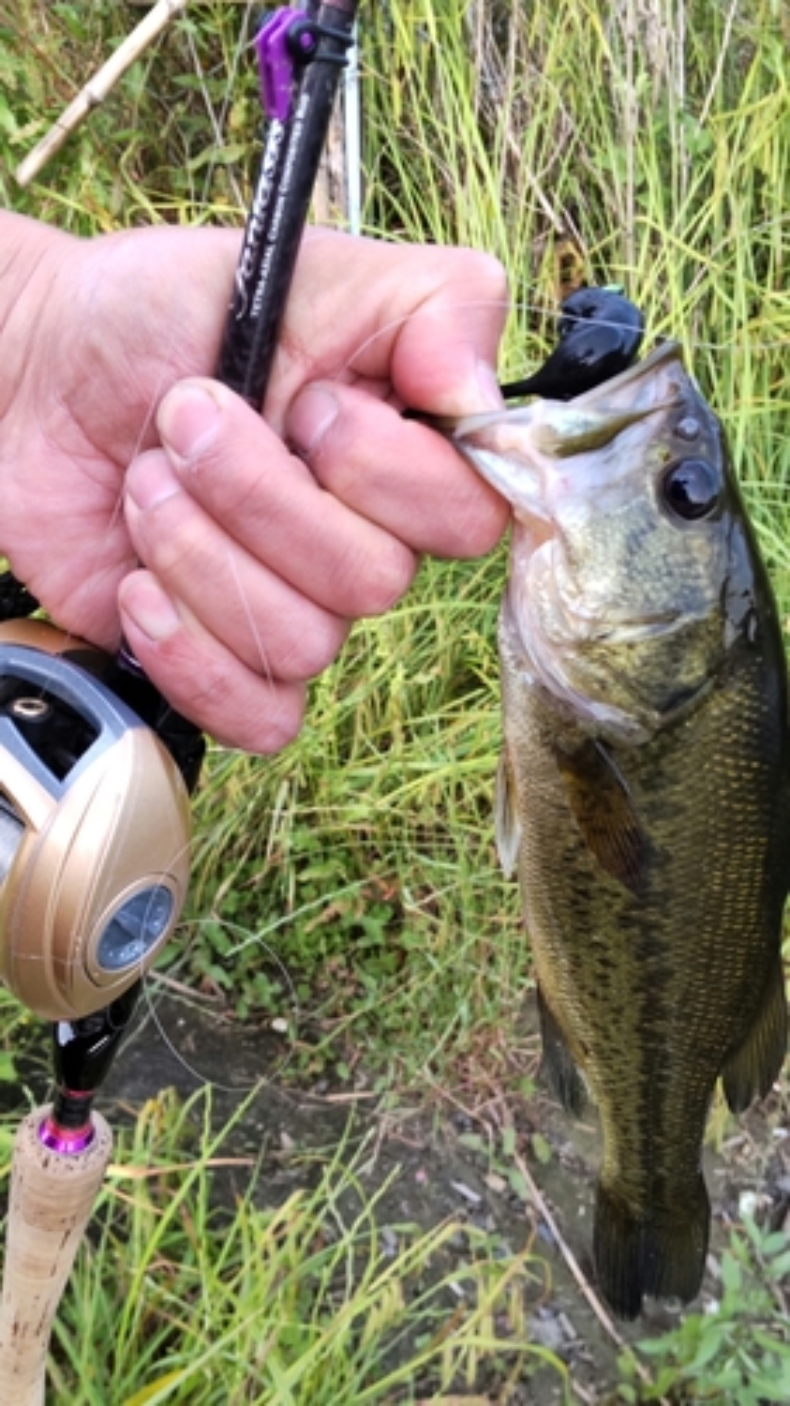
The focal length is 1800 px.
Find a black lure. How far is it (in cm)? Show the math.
Location: (586, 347)
Opposite edges: (515, 397), (628, 302)
Apparent size = sqrt((628 - 515)^2 + (397 - 302)^2) = 148 px
Physical size ≈ 4.0 cm
Depth = focal length * physical size / apparent size = 1800 * 4.0 / 148 = 48.6 cm
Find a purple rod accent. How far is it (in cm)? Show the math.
Location: (279, 60)
Opposite edges: (274, 119), (285, 9)
Apparent size = sqrt((285 - 274)^2 + (119 - 9)^2) = 111 px
Physical size ≈ 2.8 cm
Depth = focal length * physical size / apparent size = 1800 * 2.8 / 111 = 45.4 cm
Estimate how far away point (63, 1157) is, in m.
0.609
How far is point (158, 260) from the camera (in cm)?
55.0
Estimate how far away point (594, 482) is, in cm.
53.4
